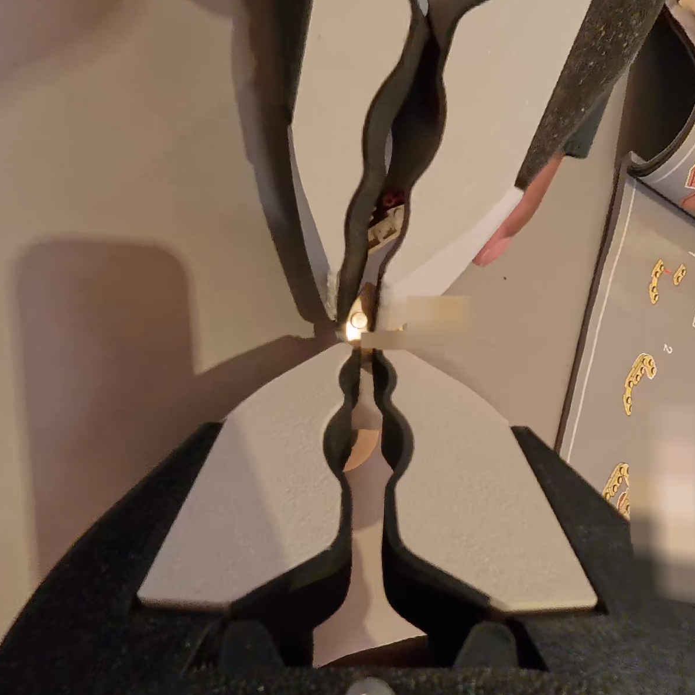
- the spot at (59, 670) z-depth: 2 inches
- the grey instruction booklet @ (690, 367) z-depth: 9 inches
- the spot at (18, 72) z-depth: 6 inches
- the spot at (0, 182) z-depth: 6 inches
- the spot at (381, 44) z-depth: 5 inches
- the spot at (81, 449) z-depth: 6 inches
